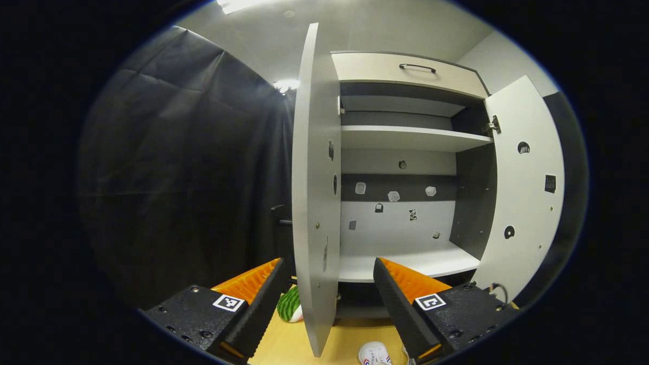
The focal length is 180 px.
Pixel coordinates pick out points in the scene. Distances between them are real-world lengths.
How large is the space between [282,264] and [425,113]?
73.3 centimetres

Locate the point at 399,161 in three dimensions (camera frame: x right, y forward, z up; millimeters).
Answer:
(274, 580, 89)

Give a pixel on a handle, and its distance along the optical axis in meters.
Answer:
[418,66], 0.355 meters

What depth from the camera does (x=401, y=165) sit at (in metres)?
0.580

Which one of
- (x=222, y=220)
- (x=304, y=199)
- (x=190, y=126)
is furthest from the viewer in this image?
(x=222, y=220)

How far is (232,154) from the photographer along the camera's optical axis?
0.716m

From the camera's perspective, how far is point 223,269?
23.24 inches

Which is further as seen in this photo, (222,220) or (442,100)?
(222,220)

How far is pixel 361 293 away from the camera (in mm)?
499

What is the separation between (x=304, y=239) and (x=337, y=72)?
0.493 metres

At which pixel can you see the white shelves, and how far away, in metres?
(410, 137), 0.417 metres

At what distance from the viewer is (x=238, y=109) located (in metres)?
0.714

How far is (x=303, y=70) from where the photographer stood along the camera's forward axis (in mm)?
155

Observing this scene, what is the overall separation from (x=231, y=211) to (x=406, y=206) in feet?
2.433

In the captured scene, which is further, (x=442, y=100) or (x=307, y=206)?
(x=442, y=100)

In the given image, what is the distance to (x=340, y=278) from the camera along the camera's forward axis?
400mm

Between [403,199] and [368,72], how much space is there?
0.496 meters

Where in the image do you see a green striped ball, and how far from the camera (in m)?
[288, 304], 0.538 m

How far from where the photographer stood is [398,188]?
0.582m

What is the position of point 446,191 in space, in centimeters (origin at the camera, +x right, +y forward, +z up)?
(47.2, 54.8, -3.9)
